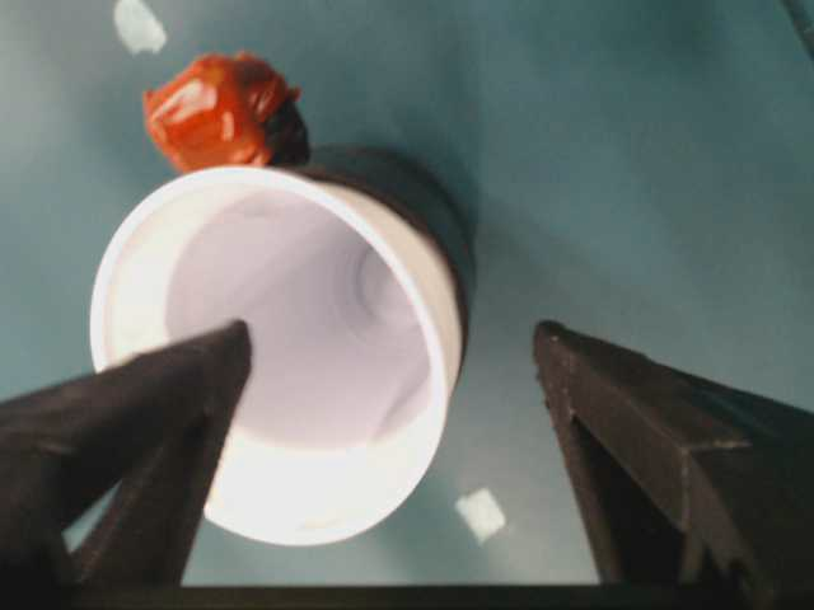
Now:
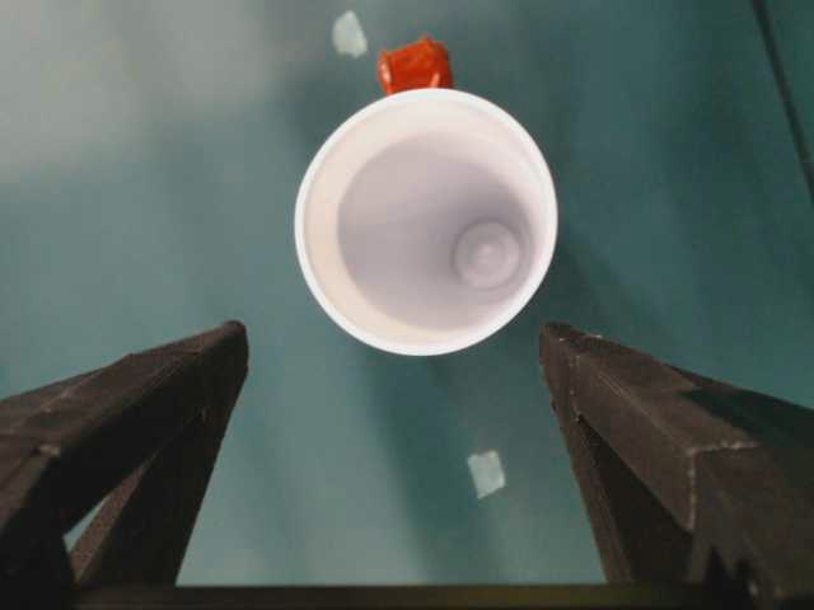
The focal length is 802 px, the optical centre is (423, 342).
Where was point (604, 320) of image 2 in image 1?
[576, 310]
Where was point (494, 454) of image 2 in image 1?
[485, 492]
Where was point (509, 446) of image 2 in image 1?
[502, 481]
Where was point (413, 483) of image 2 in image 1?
[399, 544]
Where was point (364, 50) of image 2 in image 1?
[164, 41]
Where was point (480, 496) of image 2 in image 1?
[480, 542]
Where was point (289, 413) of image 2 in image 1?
hidden
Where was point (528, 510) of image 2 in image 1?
[539, 544]
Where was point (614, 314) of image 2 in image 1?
[587, 300]
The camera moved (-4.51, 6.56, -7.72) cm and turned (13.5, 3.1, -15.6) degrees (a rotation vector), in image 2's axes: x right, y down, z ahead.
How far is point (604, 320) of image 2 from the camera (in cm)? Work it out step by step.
Match in image 1: (576, 310)
Lens distortion: small
Corrected for the turn = (576, 310) rotated by (-13.5, -3.1, 15.6) degrees = (512, 536)
Parallax in y = 536 - 320 = 216 px
Pixels from centre = 536 - 342 = 194 px
Depth = (focal length * move down - pixels from centre * move ahead) / parallax = (802 * 6.56 - 194 * (-7.72)) / 216 = (5261.12 - (-1497.68)) / 216 = 6758.8 / 216 = 31.3 cm
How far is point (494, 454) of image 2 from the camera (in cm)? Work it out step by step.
Match in image 1: (485, 492)
Lens distortion: small
Corrected for the turn = (485, 492) rotated by (-13.5, -3.1, 15.6) degrees = (372, 704)
Parallax in y = 704 - 454 = 250 px
Pixels from centre = 704 - 342 = 362 px
Depth = (focal length * move down - pixels from centre * move ahead) / parallax = (802 * 6.56 - 362 * (-7.72)) / 250 = (5261.12 - (-2794.64)) / 250 = 8055.76 / 250 = 32.2 cm
